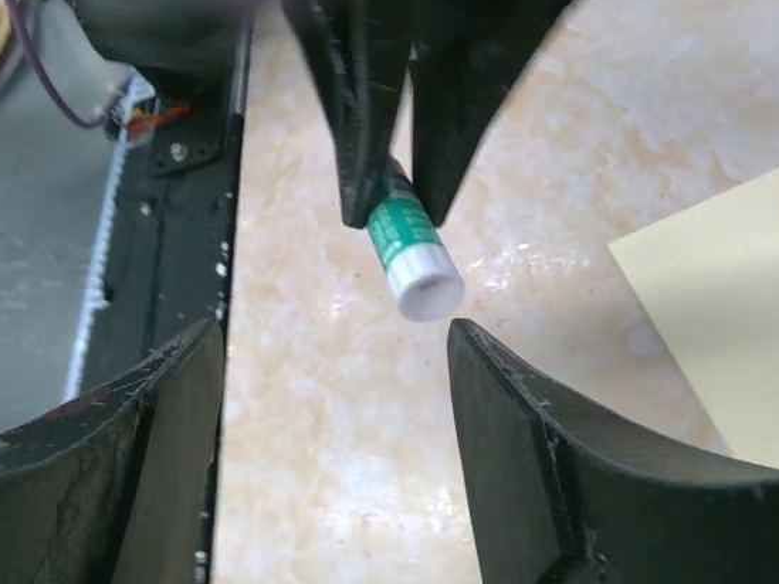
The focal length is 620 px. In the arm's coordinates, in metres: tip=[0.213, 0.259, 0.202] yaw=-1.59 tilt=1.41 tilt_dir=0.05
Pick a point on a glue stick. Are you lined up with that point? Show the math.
Glue stick: pixel (424, 279)
Where the gripper would land if lowered straight down: (482, 473)
Error right in the image ~ 0.020 m (measured parallel to the ground, though from here the point appears left of the landing spot)
Error up in the image ~ 0.018 m
Image right, in the arm's axes = (cos(yaw), sin(yaw)) = (cos(-1.59), sin(-1.59)) = (-0.019, -1.000)
Image up, in the arm's axes = (-sin(yaw), cos(yaw)) = (1.000, -0.019)
Move = error right * image right + error up * image up = 0.020 * (-0.019, -1.000) + 0.018 * (1.000, -0.019) = (0.018, -0.020) m
Goal = tip + move = (0.213, 0.259) + (0.018, -0.020) = (0.231, 0.239) m
Distance to move = sqrt(0.018**2 + (-0.020)**2) = 0.027 m
Lined up (within 0.02 m)? 0.027 >= 0.02, so no
